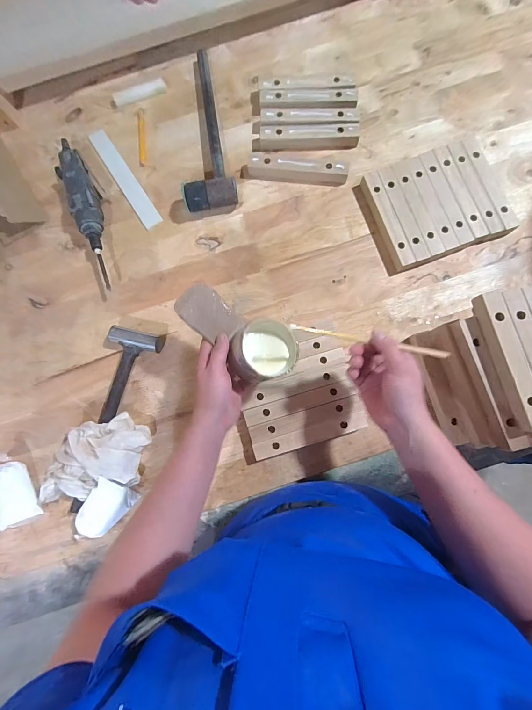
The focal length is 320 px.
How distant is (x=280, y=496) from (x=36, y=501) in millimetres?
392

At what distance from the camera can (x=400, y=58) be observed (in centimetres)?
60.5

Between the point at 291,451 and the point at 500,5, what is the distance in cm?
91.7

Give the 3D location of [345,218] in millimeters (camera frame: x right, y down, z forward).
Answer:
(141, -243, 572)

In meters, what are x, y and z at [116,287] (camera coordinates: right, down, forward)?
(-0.266, -0.120, 0.574)

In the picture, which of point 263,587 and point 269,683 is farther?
point 263,587

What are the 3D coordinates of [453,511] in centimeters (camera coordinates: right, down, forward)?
(19.2, 16.0, 33.0)

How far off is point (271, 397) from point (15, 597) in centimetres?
51.4

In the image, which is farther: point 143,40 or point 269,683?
point 143,40

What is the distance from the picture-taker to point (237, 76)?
2.060 feet

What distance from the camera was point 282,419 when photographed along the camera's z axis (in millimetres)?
502

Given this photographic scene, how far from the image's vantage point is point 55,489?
19.88 inches

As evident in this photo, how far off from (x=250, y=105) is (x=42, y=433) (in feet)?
2.31

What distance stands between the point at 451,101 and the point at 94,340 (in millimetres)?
777

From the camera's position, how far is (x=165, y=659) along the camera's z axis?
0.18 m

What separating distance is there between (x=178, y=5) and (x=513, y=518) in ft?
3.12

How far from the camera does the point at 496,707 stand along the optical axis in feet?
0.53

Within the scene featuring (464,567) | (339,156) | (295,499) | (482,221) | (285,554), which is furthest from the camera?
(339,156)

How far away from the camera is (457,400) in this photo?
0.48m

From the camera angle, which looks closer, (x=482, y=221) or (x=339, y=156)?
(x=482, y=221)

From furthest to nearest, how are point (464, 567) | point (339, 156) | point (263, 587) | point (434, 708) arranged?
point (339, 156) > point (464, 567) > point (263, 587) > point (434, 708)

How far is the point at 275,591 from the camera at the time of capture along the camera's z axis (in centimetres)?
21.0

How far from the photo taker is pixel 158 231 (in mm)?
590
